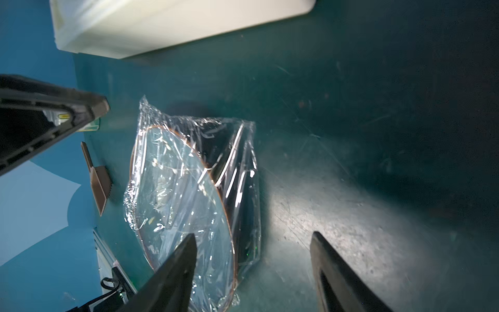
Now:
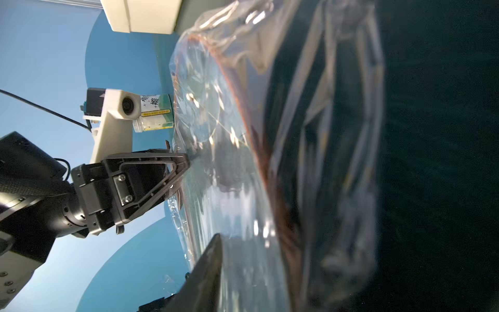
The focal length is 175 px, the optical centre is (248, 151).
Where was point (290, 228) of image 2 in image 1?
moved
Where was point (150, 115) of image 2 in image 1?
hidden
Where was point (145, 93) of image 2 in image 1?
hidden
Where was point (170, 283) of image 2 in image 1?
[71, 301]
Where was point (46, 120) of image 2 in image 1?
out of view
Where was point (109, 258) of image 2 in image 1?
out of view
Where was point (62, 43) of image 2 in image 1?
out of view
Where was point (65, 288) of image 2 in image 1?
out of view
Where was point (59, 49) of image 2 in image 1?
out of view
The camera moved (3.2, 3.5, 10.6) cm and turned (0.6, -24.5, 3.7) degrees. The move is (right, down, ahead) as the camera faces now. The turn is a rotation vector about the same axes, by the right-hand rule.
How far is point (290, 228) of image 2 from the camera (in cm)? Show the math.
Match in image 1: it moved, so can't triangulate
Depth ≈ 8.3 cm
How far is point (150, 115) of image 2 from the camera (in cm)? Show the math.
Match in image 1: hidden, so can't triangulate
Depth ≈ 39.9 cm
